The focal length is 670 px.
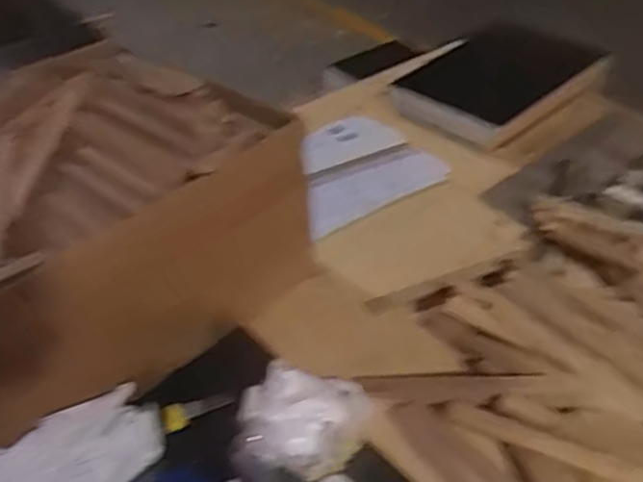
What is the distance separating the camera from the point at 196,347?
2.586 ft

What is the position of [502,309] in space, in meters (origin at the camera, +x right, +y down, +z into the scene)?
(0.200, 0.075, 0.734)

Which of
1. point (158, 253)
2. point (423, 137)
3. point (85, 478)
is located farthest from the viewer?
point (423, 137)

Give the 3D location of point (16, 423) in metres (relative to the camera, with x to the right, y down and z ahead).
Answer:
(-0.274, 0.165, 0.605)

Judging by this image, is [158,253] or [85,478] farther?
[158,253]

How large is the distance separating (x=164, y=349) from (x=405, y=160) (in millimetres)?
507

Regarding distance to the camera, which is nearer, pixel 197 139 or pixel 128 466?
pixel 128 466

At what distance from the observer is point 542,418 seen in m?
0.65

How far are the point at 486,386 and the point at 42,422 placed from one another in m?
0.43

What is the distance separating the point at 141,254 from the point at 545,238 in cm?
52.9

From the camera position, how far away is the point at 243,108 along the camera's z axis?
0.87 meters

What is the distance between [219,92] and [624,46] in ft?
4.30

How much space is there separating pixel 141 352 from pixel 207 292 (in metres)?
0.10

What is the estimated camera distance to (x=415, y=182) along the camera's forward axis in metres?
1.05

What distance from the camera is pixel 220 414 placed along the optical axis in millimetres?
721

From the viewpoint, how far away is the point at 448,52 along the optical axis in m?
1.28

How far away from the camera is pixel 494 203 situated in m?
1.03

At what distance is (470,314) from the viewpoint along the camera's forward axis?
29.35 inches

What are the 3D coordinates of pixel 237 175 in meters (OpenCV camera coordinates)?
(-0.086, -0.066, 0.694)

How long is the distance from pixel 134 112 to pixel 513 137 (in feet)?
1.97

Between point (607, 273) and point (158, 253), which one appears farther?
point (607, 273)

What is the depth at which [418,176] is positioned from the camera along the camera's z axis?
1.06 metres

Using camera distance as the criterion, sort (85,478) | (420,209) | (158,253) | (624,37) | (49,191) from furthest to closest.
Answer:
(624,37), (420,209), (49,191), (158,253), (85,478)
